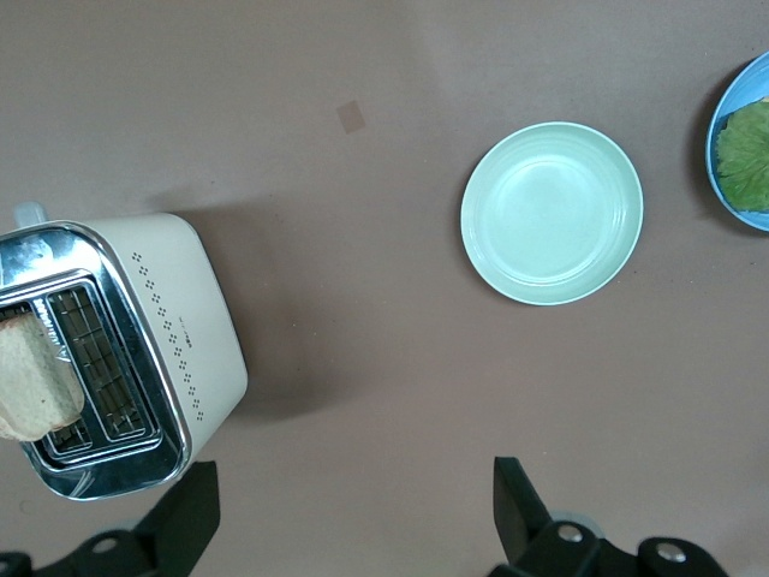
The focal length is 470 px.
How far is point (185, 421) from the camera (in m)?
0.416
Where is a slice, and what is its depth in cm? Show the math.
Pixel: (41, 391)
Endpoints: (42, 321), (42, 438)
Size in the image = 438 − 321 = 117 px
True size ≈ 9.8 cm
Depth = focal length × true size / size in the image = 470 × 9.8 / 117 = 39.4 cm
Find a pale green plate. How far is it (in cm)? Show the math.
Pixel: (554, 198)
Endpoints: (485, 280), (617, 147)
Size in the image = √((617 − 485)² + (280 − 147)²) = 187 px
True size ≈ 20.0 cm
Depth = focal length × true size / size in the image = 470 × 20.0 / 187 = 50.3 cm
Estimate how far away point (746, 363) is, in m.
0.556
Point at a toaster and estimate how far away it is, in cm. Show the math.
Pixel: (124, 293)
Endpoints: (102, 220), (146, 487)
Size in the image = √((146 − 102)² + (487 − 220)²) = 271 px
True size ≈ 24.2 cm
Depth = focal length × true size / size in the image = 470 × 24.2 / 271 = 42.0 cm
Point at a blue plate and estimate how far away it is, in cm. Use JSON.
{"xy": [749, 87], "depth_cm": 48.9}
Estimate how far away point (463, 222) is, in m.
0.518
